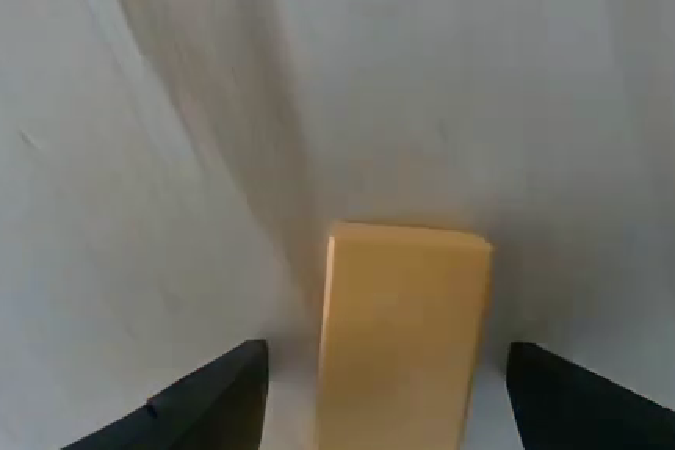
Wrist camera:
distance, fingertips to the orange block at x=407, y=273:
3.0 centimeters
